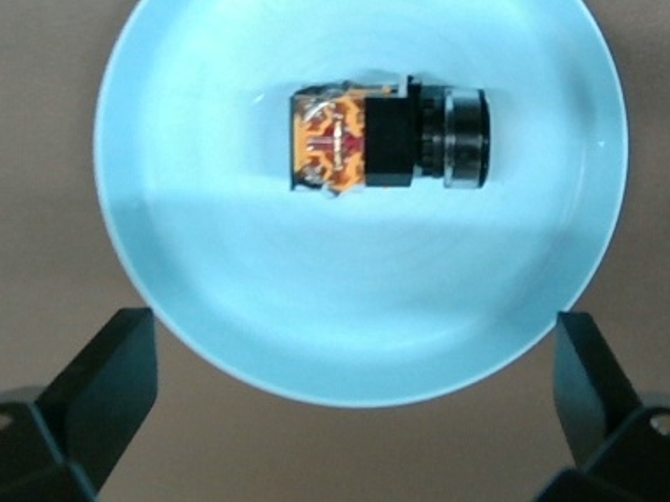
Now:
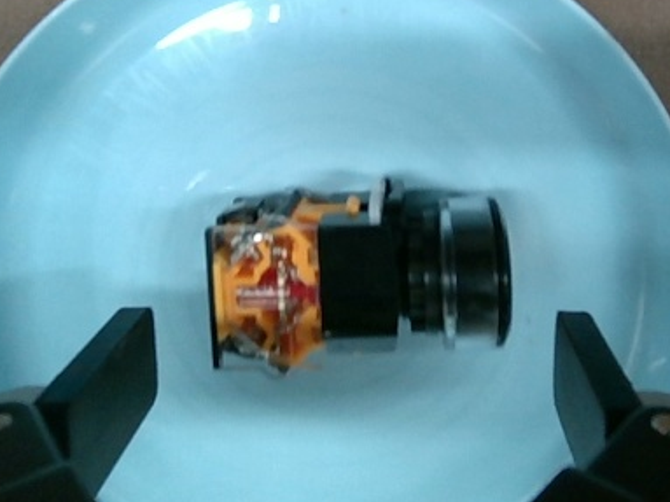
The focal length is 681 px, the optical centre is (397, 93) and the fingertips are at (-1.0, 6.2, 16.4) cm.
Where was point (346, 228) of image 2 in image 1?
[383, 100]
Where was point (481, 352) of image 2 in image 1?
[468, 189]
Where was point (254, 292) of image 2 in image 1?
[319, 141]
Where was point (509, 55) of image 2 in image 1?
out of view
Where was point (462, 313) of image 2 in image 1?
[457, 163]
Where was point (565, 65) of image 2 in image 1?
[539, 4]
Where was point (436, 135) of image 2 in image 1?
[445, 48]
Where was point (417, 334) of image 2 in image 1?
[426, 176]
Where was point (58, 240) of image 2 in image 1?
[177, 110]
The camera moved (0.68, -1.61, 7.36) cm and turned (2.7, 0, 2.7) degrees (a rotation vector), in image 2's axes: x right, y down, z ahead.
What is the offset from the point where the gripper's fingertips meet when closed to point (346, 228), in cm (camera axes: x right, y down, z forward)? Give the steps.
Same point in image 1: (383, 100)
Lens distortion: small
Corrected for the turn = (383, 100) rotated by (-2.7, 0, -2.7) degrees = (384, 133)
Shift in y = 133 - 228 = -95 px
Pixels from centre = 133 - 93 = 40 px
Depth = (focal length × move down - pixels from centre × move ahead) / shift = (681 × (-1.61) - 40 × 7.36) / (-95) = (-1096.41 - 294.4) / (-95) = -1390.81 / (-95) = 14.6 cm
Right of the camera = (x - centre x) × depth / focal length = (346 - 397) × 14.6 / 681 = -1.1 cm
Down from the camera = (y - centre y) × depth / focal length = (228 - 93) × 14.6 / 681 = 2.9 cm
Offset = (right, down, depth) - fingertips = (-1.1, 2.9, 14.6) - (-1.0, 6.2, 16.4) = (-0.1, -3.3, -1.8) cm
Between the fingers? no
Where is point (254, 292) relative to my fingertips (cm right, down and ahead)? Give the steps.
Same point in image 1: (319, 141)
Lens distortion: small
Corrected for the turn = (319, 141) rotated by (-2.7, 0, -2.7) degrees = (322, 177)
Shift in y = 177 - 292 = -115 px
Pixels from centre = 177 - 93 = 84 px
Depth = (focal length × move down - pixels from centre × move ahead) / shift = (681 × (-1.61) - 84 × 7.36) / (-115) = (-1096.41 - 618.24) / (-115) = -1714.65 / (-115) = 14.9 cm
Right of the camera = (x - centre x) × depth / focal length = (254 - 397) × 14.9 / 681 = -3.1 cm
Down from the camera = (y - centre y) × depth / focal length = (292 - 93) × 14.9 / 681 = 4.4 cm
Offset = (right, down, depth) - fingertips = (-3.1, 4.4, 14.9) - (-1.0, 6.2, 16.4) = (-2.1, -1.8, -1.5) cm
Between the fingers? no
